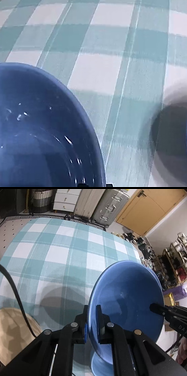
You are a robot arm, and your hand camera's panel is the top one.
**Question:** From the camera's viewpoint, is point (58,10) closer in than point (4,184)?
**Answer:** no

**Question:** From the camera's viewpoint, is point (1,152) closer in than point (101,144)?
**Answer:** yes

**Question:** From the camera's viewpoint, is point (16,77) closer in than point (147,21)?
**Answer:** yes

**Question:** What distance is point (18,100) from the camera at?
**Answer:** about 166 mm

**Question:** How far apart are point (4,184) and point (18,100) in real space, point to point?
**Answer:** about 82 mm

